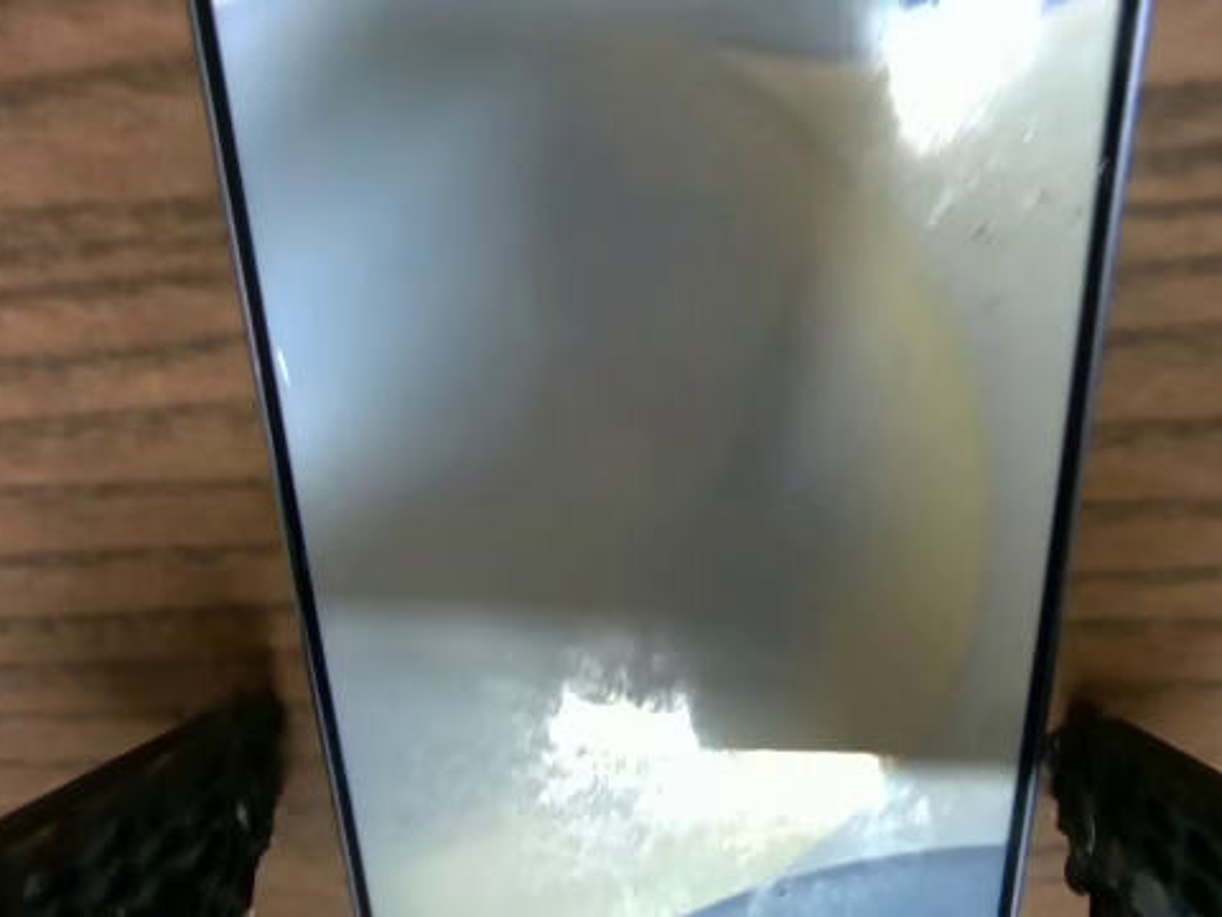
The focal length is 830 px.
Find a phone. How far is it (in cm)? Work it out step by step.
Position in the image: (678, 245)
Opposite edges: (273, 458), (1080, 458)
Size in the image = 1080 − 273 = 807 px
Actual size ≈ 8.3 cm
Distance from the camera = focal length × actual size / size in the image = 830 × 8.3 / 807 = 8.5 cm
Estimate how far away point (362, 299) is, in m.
0.080
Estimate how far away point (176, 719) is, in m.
0.096
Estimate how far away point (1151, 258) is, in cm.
7.8
